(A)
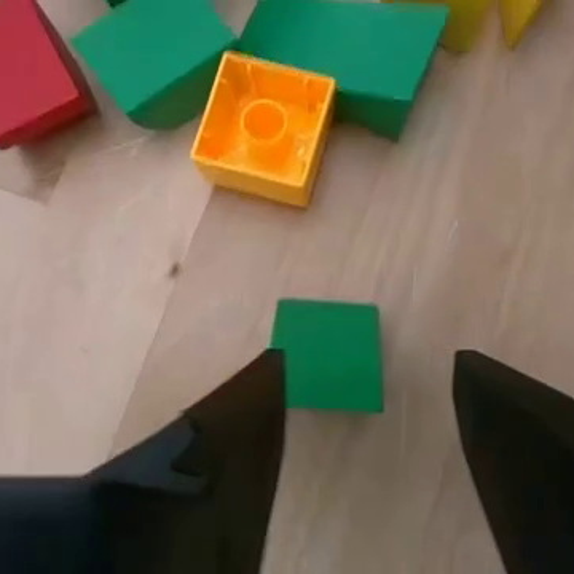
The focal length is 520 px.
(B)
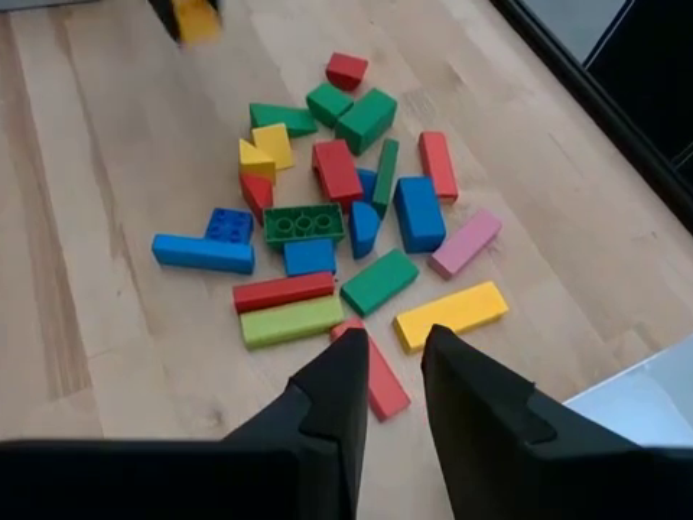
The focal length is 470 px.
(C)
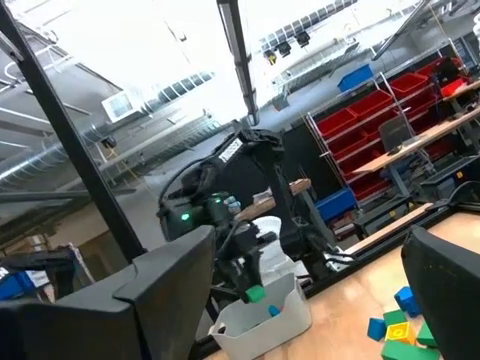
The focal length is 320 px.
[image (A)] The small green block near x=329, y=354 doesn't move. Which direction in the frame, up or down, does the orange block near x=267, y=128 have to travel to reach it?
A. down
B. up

A

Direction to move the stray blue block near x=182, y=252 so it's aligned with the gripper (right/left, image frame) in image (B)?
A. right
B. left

A

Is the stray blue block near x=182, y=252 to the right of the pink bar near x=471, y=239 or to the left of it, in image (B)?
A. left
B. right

A

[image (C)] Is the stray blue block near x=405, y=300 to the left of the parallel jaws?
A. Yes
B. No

B

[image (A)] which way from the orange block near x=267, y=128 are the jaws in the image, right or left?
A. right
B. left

A

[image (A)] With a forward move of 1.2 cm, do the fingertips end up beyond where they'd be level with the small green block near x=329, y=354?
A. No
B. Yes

A

